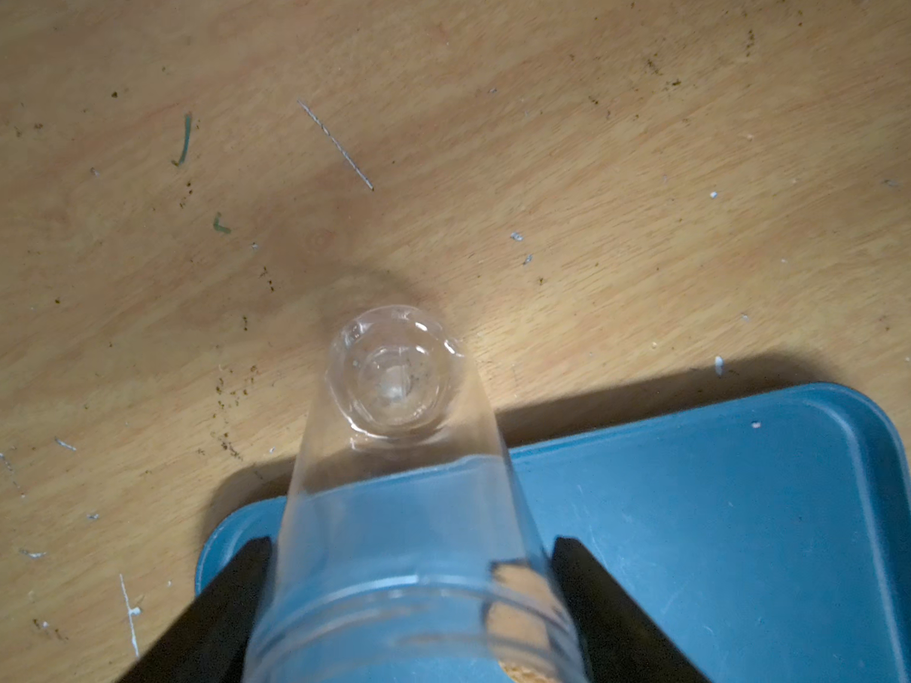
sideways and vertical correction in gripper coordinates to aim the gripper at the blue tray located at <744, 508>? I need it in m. Right 0.151 m; down 0.058 m
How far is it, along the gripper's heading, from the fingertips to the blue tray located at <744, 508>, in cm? Roughly 6.4 cm
